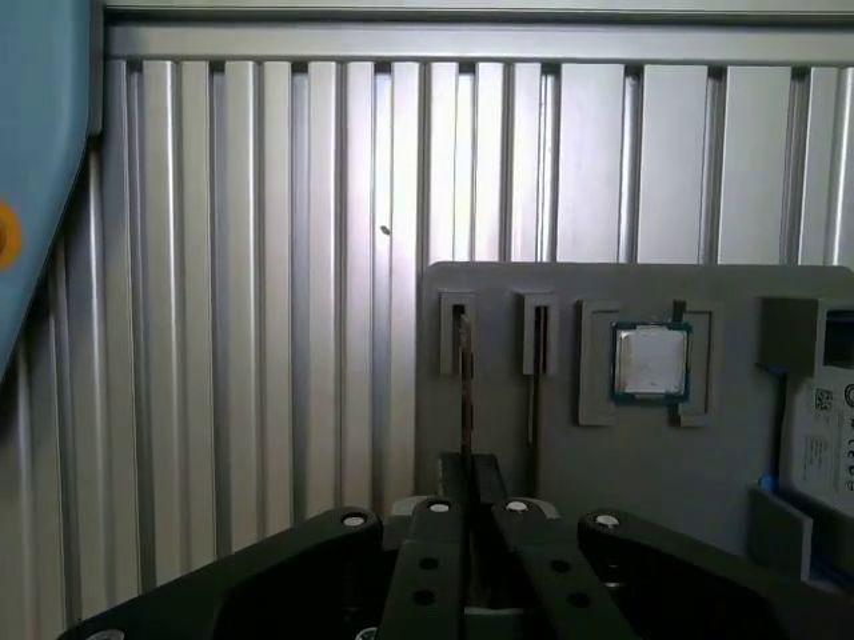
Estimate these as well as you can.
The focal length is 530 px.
**Question:** how far away is the grey parts holder seen at x=681, y=466 from the square silver processor seen at x=650, y=354
(in centimeters)
**Answer:** 6.1

**Question:** To pick up the square silver processor seen at x=650, y=354, how wide is it across? (in centimeters)
**Answer:** 3.3

